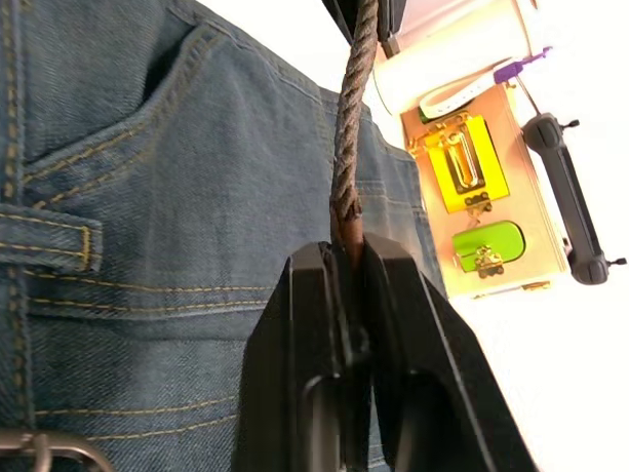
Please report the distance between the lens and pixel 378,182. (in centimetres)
34.6 cm.
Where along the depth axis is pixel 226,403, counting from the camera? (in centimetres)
13.6 cm.
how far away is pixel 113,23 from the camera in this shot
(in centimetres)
13.4 cm.
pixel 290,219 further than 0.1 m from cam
Yes.
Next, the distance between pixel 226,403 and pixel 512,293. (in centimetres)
49.6 cm.
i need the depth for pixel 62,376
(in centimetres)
9.8 cm.
